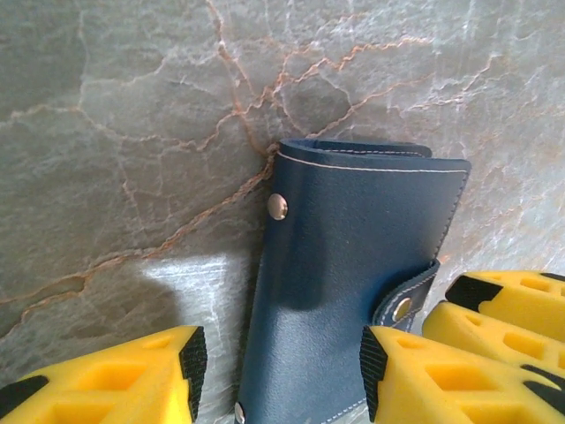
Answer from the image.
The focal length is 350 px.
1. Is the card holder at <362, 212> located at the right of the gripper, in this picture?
Yes.
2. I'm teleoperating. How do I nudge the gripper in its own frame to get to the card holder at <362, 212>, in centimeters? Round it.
Using the gripper's own axes, the move from the fingertips to the card holder at <362, 212> is 2 centimetres to the right, 3 centimetres up and 2 centimetres forward.
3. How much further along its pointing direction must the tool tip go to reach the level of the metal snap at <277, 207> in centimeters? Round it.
Looks like 1 centimetre.
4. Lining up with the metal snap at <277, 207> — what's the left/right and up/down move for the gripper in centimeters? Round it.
0 centimetres to the left and 4 centimetres up, roughly.
